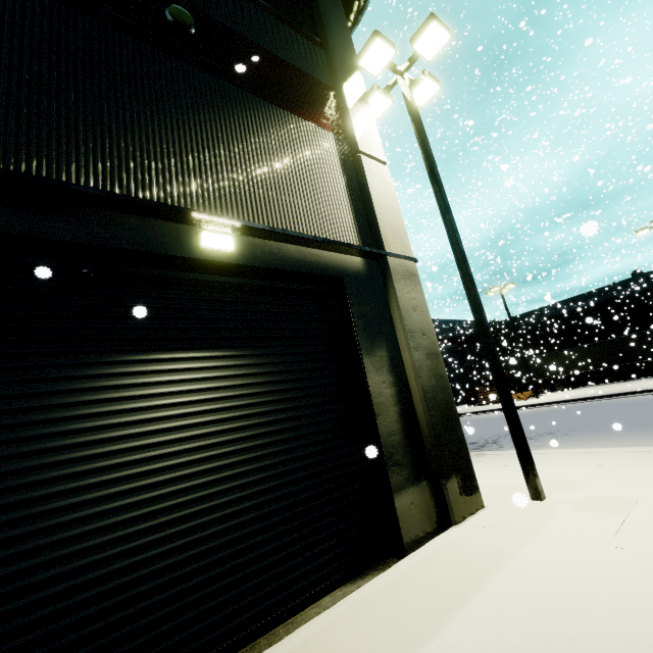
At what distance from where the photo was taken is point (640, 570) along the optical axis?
3.30 meters

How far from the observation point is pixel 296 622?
12.4 feet

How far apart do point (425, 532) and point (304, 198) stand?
19.4 feet

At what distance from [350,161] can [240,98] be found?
99.2 inches

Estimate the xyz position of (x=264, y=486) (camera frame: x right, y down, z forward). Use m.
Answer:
(-0.80, 2.06, 4.21)

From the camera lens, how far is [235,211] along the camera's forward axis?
489cm

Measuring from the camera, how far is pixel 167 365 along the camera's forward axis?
3982 mm

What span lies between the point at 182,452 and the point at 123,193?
3.19 metres

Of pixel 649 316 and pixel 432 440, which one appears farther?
pixel 649 316

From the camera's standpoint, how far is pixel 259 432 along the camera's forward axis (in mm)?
4395

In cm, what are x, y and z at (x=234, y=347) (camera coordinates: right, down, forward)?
(-129, 29, 456)

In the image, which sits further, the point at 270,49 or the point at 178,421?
the point at 270,49

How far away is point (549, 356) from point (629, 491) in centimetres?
3351

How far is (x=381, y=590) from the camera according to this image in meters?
3.86

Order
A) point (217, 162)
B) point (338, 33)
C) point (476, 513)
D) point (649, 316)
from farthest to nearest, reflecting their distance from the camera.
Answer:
point (649, 316) > point (338, 33) > point (476, 513) > point (217, 162)

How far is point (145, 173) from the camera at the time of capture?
13.9 ft

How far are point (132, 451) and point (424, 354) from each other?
4848 millimetres

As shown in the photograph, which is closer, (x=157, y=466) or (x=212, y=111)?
(x=157, y=466)

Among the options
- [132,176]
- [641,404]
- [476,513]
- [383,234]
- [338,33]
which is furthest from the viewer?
[641,404]

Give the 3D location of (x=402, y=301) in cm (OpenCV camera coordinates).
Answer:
(147, -48, 630)

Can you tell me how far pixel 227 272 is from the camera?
15.8 feet

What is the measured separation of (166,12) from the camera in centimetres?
523

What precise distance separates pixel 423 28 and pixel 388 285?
232 inches
